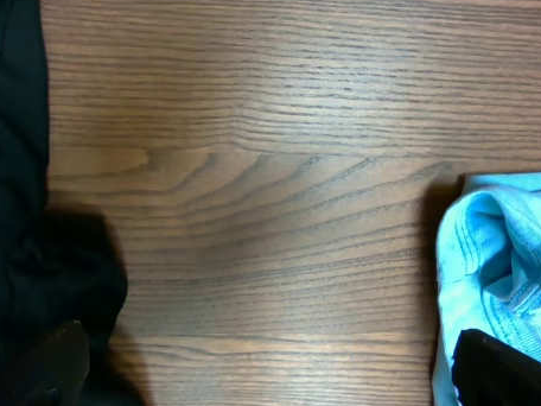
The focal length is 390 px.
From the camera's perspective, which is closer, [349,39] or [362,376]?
[349,39]

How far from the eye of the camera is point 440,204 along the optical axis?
9.70 inches

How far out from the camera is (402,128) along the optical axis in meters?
0.235

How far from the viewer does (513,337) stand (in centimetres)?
25.3

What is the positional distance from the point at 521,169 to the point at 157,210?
23.2 centimetres

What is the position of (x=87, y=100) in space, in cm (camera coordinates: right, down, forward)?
(-10.5, -5.9, 22.2)

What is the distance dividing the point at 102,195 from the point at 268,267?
0.366 ft

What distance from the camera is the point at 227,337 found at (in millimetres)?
257

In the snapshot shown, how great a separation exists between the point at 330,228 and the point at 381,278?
50 millimetres

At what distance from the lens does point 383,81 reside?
229 millimetres

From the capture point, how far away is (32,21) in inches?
8.16

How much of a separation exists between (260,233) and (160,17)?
137 millimetres

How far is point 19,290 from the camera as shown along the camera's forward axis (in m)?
0.213

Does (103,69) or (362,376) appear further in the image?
(362,376)

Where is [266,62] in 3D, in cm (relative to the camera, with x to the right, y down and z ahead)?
(-0.2, -8.1, 22.3)

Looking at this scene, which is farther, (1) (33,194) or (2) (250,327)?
(2) (250,327)

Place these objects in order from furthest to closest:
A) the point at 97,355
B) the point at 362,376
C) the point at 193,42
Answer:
1. the point at 362,376
2. the point at 97,355
3. the point at 193,42

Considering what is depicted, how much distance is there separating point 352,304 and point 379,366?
5.2 centimetres

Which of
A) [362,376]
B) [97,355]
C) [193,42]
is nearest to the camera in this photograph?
[193,42]

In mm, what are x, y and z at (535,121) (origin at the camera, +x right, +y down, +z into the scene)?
(167, -51, 239)

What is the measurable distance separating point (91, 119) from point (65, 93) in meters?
0.020

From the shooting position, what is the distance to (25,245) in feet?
0.679

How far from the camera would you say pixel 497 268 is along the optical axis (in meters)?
0.244
